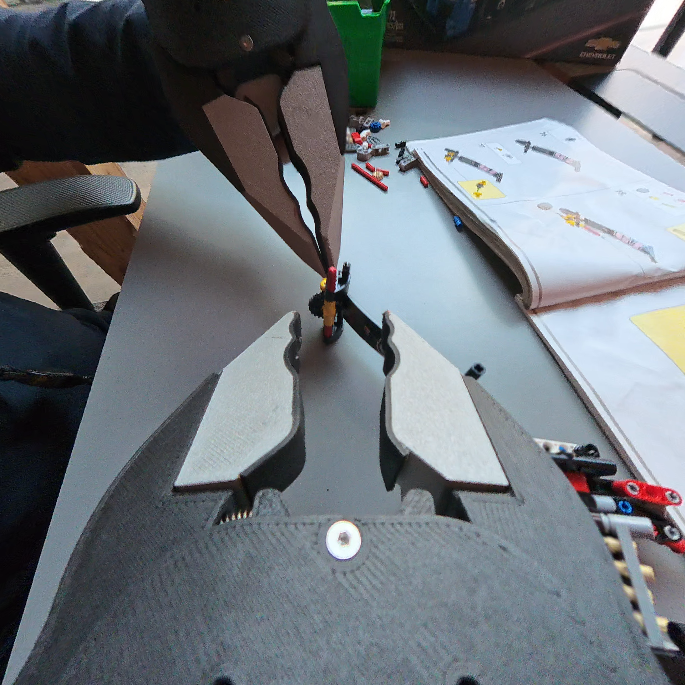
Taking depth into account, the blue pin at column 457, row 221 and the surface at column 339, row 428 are 221 mm apart.
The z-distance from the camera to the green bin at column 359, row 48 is 355 mm.
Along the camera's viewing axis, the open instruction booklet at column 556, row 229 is 240 mm out.
